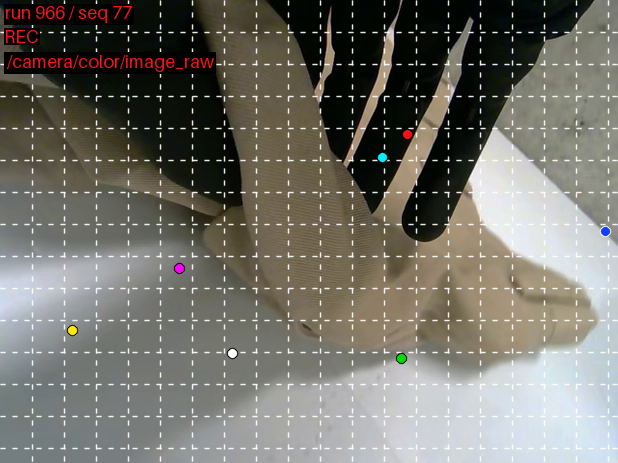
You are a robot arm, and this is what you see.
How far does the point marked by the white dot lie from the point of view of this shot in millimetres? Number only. 139
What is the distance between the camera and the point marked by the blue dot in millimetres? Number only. 521
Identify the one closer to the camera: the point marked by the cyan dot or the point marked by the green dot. point marked by the cyan dot
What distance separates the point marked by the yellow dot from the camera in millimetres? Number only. 120
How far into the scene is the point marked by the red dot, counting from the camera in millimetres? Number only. 133
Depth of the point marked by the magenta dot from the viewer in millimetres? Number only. 150
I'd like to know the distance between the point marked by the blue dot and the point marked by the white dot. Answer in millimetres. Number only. 586
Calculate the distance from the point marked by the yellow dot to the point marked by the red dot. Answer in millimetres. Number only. 128
